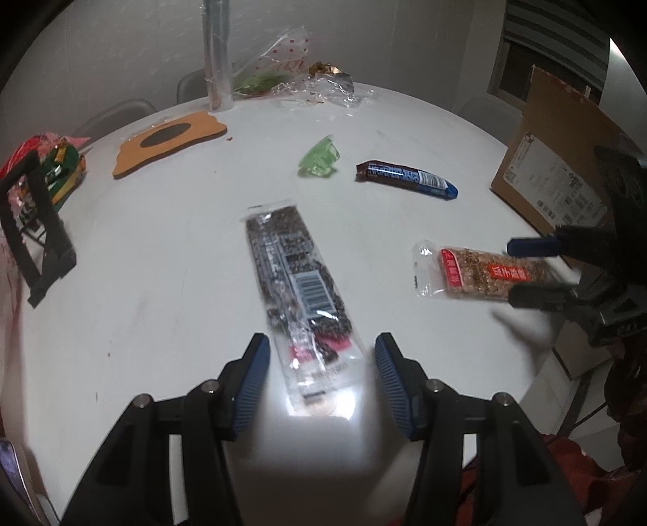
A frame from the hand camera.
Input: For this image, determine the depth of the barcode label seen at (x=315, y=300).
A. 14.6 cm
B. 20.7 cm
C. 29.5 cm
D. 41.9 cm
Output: A
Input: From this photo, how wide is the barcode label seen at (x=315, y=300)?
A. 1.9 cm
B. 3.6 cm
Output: A
